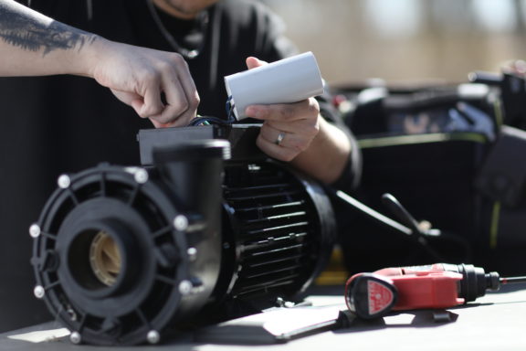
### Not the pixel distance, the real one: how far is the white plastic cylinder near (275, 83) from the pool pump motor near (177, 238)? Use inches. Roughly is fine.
Measured in 3D, the distance from the white plastic cylinder near (275, 83) to the pool pump motor near (177, 238) is 11 inches.

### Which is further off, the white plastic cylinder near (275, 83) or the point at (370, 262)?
Of the white plastic cylinder near (275, 83) and the point at (370, 262), the more distant from the viewpoint is the point at (370, 262).

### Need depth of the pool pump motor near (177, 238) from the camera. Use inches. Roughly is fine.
The pool pump motor near (177, 238) has a depth from the camera of 44 inches.

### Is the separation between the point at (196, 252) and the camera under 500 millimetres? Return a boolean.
false

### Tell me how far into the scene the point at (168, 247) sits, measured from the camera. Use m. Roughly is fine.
The camera sees the point at (168, 247) at a depth of 1.11 metres.

